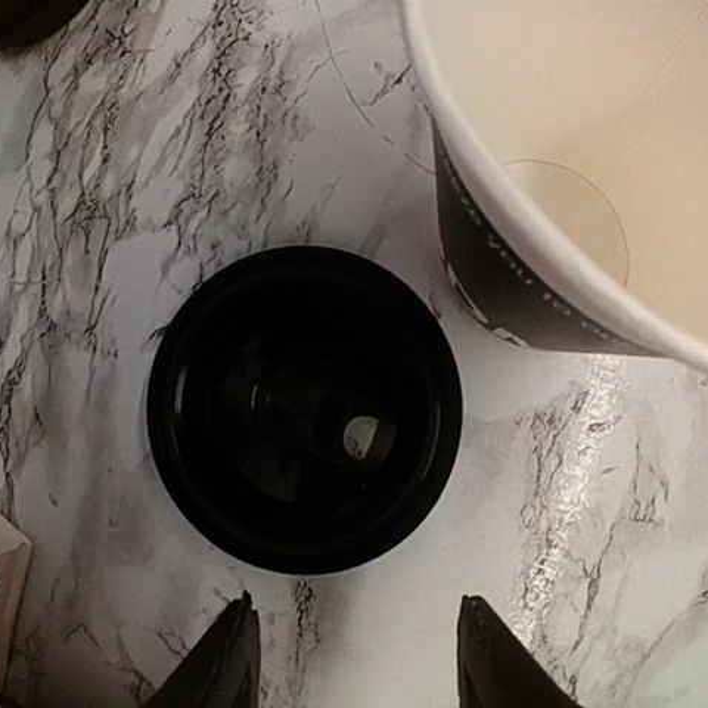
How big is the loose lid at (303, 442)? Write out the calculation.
Actual span ≈ 9.0 cm
Opposite edges: (303, 247), (303, 574)
Span in pixels = 574 − 247 = 327 px
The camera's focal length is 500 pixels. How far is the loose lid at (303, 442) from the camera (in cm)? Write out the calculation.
Depth = focal length × actual span ÷ span in pixels = 500 × 9.0 ÷ 327 = 13.8 cm
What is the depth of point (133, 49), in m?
0.17
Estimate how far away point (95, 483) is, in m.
0.16
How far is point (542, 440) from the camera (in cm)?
14.7
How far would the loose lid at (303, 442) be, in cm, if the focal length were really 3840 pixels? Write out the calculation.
Depth = focal length × actual span ÷ span in pixels = 3840 × 9.0 ÷ 327 = 105.7 cm
